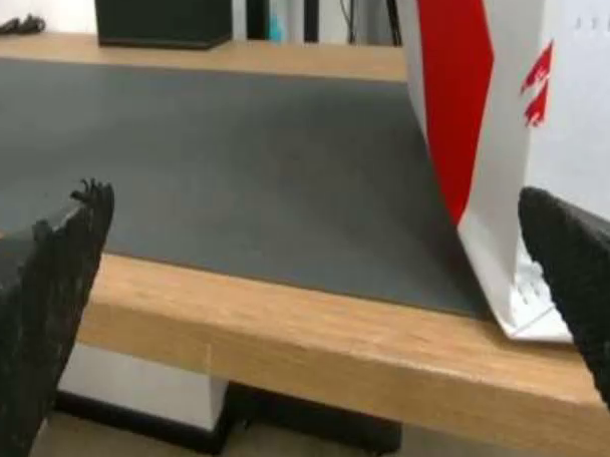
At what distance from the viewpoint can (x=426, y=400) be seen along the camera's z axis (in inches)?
7.96

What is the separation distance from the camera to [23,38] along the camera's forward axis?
88.5 cm

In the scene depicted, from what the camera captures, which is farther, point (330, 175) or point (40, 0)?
point (40, 0)

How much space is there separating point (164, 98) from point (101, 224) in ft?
1.42

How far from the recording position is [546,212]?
115mm

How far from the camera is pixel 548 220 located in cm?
11.5

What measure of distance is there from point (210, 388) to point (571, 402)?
108.3 cm

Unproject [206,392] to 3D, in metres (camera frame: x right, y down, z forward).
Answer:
(-0.241, 0.300, 1.185)

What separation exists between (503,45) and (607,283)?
0.11 metres

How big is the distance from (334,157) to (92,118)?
24.9 centimetres

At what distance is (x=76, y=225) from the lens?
4.06 inches

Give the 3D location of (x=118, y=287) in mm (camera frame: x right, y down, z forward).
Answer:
(-93, 22, 240)

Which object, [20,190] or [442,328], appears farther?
[20,190]

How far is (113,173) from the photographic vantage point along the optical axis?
356mm

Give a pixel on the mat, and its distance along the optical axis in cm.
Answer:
(96,131), 43.4 cm

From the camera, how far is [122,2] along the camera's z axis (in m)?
0.76

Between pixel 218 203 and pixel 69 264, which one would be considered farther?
pixel 218 203

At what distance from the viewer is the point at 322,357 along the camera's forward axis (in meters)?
0.21
